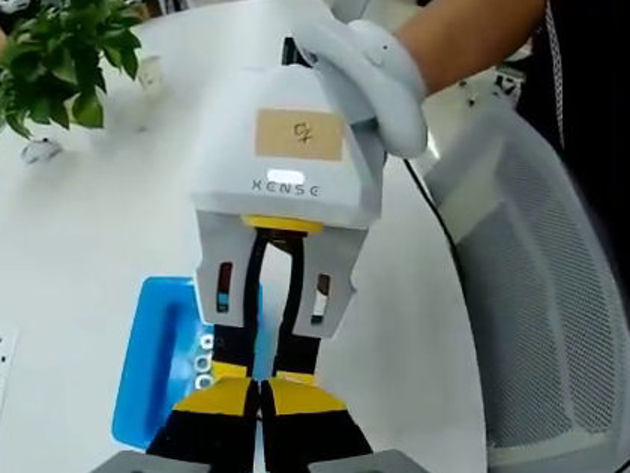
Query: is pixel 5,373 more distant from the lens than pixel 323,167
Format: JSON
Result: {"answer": true}
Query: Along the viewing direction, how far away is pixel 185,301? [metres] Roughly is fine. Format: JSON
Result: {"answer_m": 0.31}
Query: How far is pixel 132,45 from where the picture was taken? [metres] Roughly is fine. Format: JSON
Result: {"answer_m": 0.42}
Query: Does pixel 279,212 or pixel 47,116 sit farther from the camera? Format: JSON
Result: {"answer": "pixel 47,116"}
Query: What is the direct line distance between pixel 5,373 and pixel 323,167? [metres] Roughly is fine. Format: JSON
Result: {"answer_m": 0.47}
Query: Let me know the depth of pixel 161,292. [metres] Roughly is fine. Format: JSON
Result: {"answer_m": 0.29}
